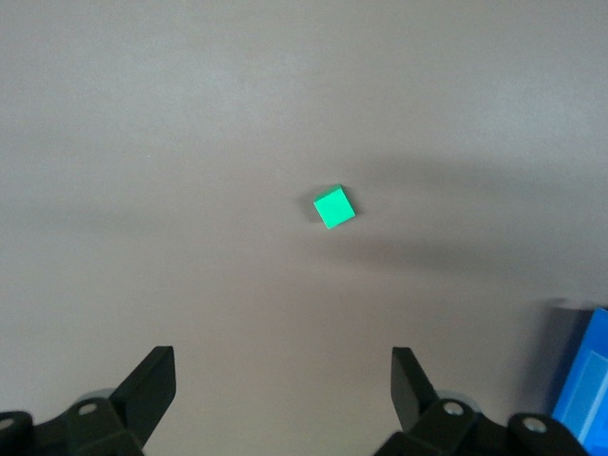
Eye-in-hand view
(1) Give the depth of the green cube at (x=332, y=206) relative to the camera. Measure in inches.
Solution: 15.8
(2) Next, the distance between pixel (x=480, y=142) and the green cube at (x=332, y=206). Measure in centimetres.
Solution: 17.9
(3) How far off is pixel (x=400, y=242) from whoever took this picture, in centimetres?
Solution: 44.1
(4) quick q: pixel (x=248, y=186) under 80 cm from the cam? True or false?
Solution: true
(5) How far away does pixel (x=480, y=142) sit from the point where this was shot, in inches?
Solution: 16.0
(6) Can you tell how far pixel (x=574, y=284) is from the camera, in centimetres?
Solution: 44.6
